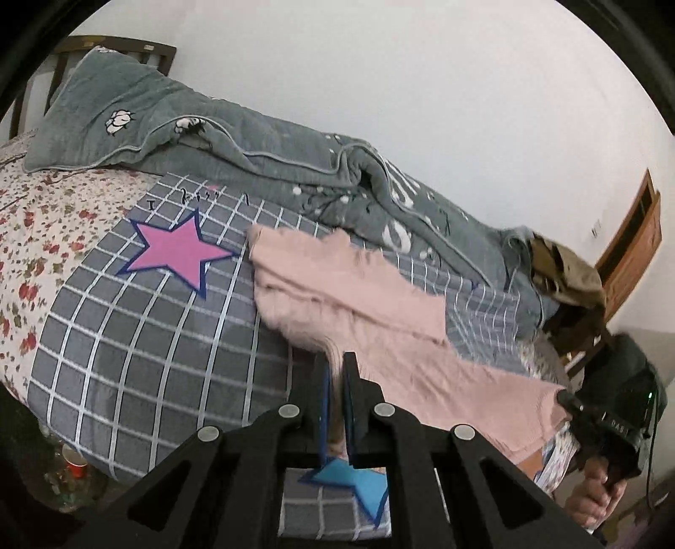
[request] Does the pink garment at <337, 292> fall at a range of less than 510 millimetres from the camera?
[reply] yes
[request] distance from the rumpled grey-green quilt at <261, 156> to the grey checked sheet at <139, 351>?
[reply] They're about 456 millimetres apart.
[request] What's the difference between how far the rumpled grey-green quilt at <261, 156> is and how far the grey checked sheet at <139, 351> is from the camera?
[reply] 290 millimetres behind.
[request] Which one is more in the foreground, the pink star at <176, 254> or the spot at pixel <417, 112>?
[reply] The pink star at <176, 254> is the nearer one.
[request] I need to know: is the spot at pixel <341, 174> over 900 millimetres from the camera?
[reply] no
[request] Quick one: the spot at pixel <439, 142> or the spot at pixel <168, 154>, which is farther out from the camera?
[reply] The spot at pixel <439, 142> is more distant.
[request] If I'm looking through this camera, how far away is the spot at pixel <344, 307>?
[reply] 385 millimetres from the camera.
